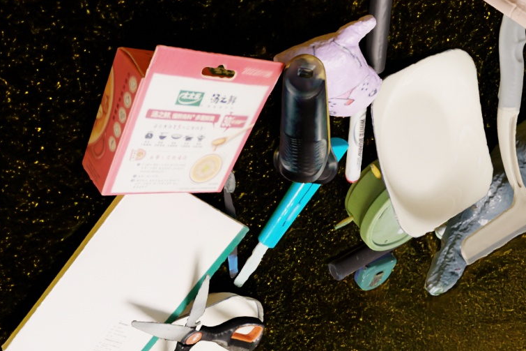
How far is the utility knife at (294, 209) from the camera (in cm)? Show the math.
Edge pixels: (342, 138), (233, 282)
Actual span across the view ≈ 19.2 cm
Span in the image = sqrt((342 - 233)^2 + (282 - 138)^2) = 181 px
Focal length ≈ 640 px
Distance from the camera = focal length * actual span / span in the image = 640 * 19.2 / 181 = 67.9 cm
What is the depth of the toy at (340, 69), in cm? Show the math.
Edge pixels: (275, 61), (375, 18)
Actual span across the view ≈ 9.2 cm
Span in the image = sqrt((375 - 275)^2 + (61 - 18)^2) = 109 px
Distance from the camera = focal length * actual span / span in the image = 640 * 9.2 / 109 = 54.0 cm
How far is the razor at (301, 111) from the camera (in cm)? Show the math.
Edge pixels: (306, 54), (306, 183)
Actual span across the view ≈ 10.8 cm
Span in the image = 183 - 54 = 129 px
Distance from the camera = focal length * actual span / span in the image = 640 * 10.8 / 129 = 53.6 cm
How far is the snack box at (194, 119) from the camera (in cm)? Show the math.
Edge pixels: (83, 166), (281, 65)
Actual span across the view ≈ 16.7 cm
Span in the image = sqrt((281 - 83)^2 + (166 - 65)^2) = 222 px
Distance from the camera = focal length * actual span / span in the image = 640 * 16.7 / 222 = 48.1 cm
